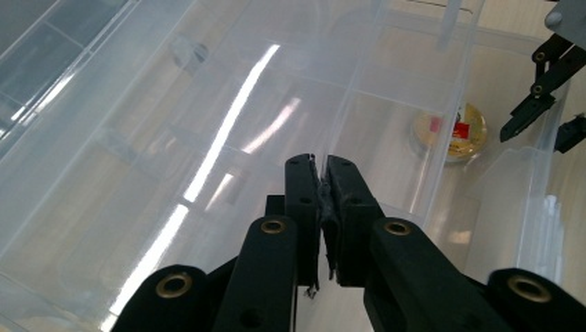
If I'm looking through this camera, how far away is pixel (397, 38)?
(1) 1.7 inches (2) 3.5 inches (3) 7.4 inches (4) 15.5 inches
(4)

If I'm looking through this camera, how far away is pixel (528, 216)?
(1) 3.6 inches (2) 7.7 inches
(2)

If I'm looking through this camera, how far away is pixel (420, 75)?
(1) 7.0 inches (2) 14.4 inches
(2)

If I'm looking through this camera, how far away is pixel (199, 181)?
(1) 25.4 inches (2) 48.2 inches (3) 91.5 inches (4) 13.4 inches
(4)

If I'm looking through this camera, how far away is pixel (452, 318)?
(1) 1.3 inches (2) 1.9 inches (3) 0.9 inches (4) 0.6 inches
(2)

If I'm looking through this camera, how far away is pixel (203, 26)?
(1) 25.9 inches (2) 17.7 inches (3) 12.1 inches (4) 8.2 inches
(2)

